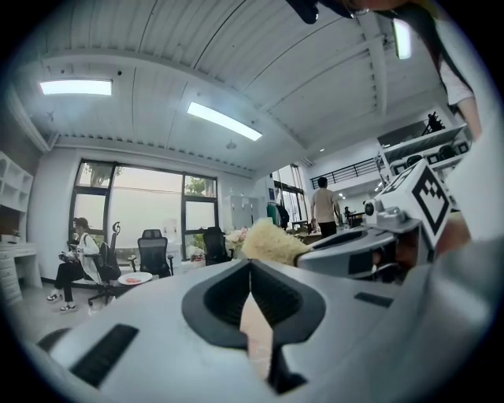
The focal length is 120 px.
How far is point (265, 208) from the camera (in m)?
3.711
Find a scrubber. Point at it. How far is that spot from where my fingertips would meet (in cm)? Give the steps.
Where the fingertips would meet: at (258, 255), depth ≈ 11.0 cm
Scrubber: at (271, 242), depth ≈ 13.1 cm
Forward = object depth - fingertip depth = 13.1 - 11.0 = 2.1 cm
Right of the fingertips ≈ 1.7 cm
Down from the fingertips ≈ -0.5 cm
Distance = sqrt(forward^2 + right^2 + down^2) = sqrt(2.1^2 + 1.7^2 + (-0.5)^2) = 2.7 cm
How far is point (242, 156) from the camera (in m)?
3.011
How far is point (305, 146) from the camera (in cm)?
253.4
